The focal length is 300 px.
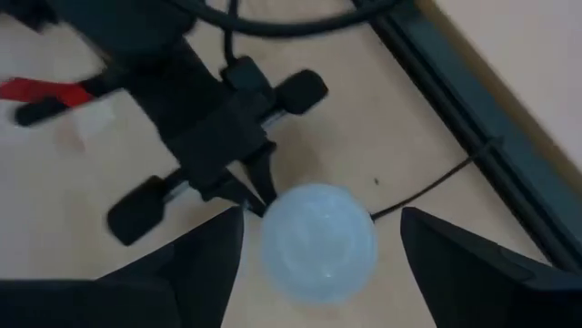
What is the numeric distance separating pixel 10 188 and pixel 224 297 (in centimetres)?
36.1

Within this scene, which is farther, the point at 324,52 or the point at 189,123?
the point at 324,52

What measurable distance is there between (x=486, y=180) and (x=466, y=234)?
9.08 inches

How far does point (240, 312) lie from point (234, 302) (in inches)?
0.43

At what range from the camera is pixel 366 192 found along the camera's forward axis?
277mm

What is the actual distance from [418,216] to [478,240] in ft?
0.07

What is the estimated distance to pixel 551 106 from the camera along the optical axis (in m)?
0.27

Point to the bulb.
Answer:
[317, 241]

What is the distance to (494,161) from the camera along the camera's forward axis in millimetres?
263

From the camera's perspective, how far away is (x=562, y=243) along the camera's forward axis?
0.24 m

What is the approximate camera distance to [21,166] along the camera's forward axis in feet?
1.04

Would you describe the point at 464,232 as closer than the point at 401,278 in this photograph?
Yes

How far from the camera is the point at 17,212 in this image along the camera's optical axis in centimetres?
30.5

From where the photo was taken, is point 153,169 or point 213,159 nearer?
point 213,159

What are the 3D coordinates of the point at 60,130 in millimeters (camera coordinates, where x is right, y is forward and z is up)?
(-256, 322, 37)

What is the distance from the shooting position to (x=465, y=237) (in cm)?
7.8

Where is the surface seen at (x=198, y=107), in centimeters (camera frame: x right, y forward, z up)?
(-5.4, 16.7, 3.2)

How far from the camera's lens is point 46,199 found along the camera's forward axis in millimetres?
305
